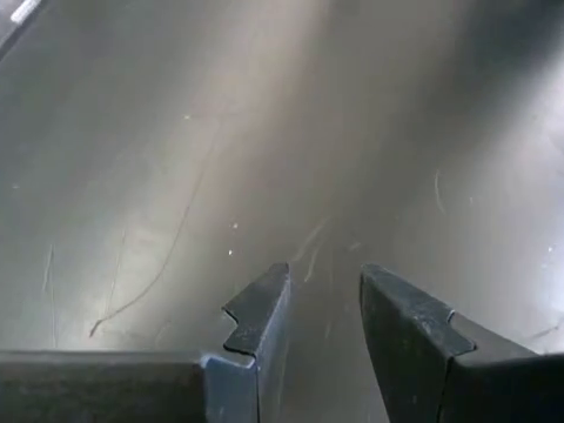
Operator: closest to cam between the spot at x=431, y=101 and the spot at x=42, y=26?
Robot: the spot at x=42, y=26
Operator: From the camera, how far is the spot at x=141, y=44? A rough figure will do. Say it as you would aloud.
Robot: twenty-one centimetres
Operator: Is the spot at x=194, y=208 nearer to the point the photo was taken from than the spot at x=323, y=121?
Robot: yes
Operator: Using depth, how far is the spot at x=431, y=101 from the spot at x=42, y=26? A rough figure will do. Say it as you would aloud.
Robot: twenty-two centimetres
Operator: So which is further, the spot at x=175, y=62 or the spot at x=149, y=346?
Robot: the spot at x=175, y=62
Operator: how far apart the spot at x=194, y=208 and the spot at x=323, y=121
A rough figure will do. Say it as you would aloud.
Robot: nine centimetres
